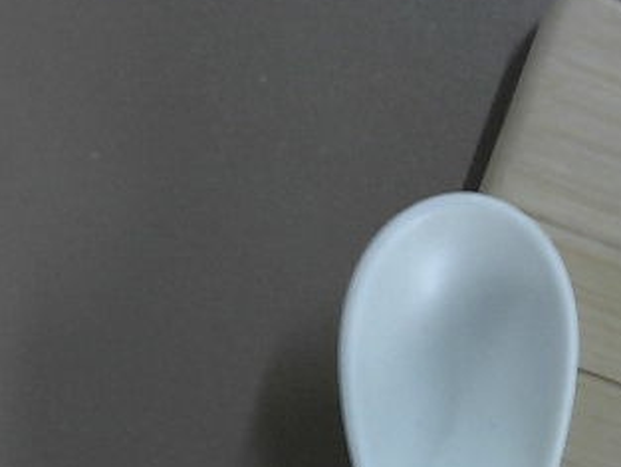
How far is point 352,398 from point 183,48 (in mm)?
79

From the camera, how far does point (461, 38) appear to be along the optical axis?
0.583 feet

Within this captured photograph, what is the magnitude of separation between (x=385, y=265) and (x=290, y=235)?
0.138 ft

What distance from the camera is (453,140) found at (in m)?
0.18

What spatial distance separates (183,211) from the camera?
179 millimetres

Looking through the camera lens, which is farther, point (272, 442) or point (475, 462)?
point (272, 442)

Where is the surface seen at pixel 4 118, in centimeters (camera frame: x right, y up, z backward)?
(-5.8, 2.2, -18.1)

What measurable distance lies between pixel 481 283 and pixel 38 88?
0.309 feet

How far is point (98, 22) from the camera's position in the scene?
7.13 inches

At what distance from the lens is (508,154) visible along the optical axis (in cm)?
16.0

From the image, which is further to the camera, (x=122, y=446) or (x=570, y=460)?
(x=122, y=446)

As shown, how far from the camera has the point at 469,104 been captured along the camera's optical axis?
0.581 feet

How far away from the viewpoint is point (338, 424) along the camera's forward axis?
0.18m

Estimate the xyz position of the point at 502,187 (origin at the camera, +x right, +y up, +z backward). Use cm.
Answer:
(3.4, 0.8, -16.0)

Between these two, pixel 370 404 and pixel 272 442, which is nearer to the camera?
pixel 370 404

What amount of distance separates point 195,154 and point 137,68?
20 mm

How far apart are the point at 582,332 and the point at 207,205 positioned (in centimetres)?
7.4

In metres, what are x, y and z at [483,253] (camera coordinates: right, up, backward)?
(0.027, -0.003, -0.141)

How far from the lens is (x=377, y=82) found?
0.18 meters

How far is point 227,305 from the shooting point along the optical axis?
178 mm

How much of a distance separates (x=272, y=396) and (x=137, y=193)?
0.05 meters
